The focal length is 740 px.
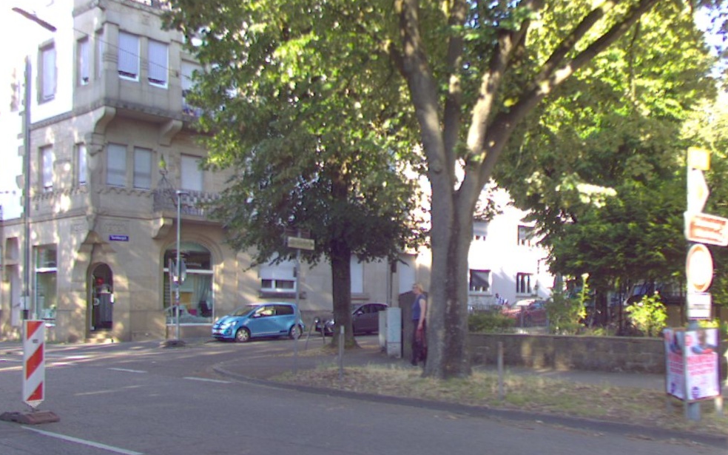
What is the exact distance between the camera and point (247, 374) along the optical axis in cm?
1637

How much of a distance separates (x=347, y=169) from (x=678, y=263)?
35.1 feet

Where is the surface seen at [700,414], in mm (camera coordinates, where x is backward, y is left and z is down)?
(-9759, -4618, 2487)

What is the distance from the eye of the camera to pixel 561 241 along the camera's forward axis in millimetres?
29680

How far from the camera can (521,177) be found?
1710cm

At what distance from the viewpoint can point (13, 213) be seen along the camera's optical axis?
31.4 meters

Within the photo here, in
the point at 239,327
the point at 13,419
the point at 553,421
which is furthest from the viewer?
the point at 239,327

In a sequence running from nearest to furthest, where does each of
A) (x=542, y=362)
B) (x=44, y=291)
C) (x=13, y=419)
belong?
(x=13, y=419)
(x=542, y=362)
(x=44, y=291)

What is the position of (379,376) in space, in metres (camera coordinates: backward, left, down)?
(-14.72, -0.33, 2.93)

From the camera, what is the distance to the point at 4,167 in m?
32.3

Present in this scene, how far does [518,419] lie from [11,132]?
2845 centimetres

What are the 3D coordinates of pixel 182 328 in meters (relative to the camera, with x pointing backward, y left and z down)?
(-30.06, 7.33, 4.00)

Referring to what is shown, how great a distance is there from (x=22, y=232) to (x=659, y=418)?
2775cm

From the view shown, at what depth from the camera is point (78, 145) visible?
28544 mm

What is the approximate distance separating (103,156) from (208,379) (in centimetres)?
1480

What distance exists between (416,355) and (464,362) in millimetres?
4455

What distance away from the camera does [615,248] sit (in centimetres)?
2424

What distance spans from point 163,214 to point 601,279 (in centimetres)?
1677

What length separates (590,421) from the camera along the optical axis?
9.53m

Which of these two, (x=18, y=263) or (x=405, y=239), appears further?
(x=18, y=263)

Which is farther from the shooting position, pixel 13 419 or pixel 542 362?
pixel 542 362

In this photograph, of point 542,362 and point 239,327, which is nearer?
point 542,362

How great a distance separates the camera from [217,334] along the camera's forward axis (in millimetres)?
27740
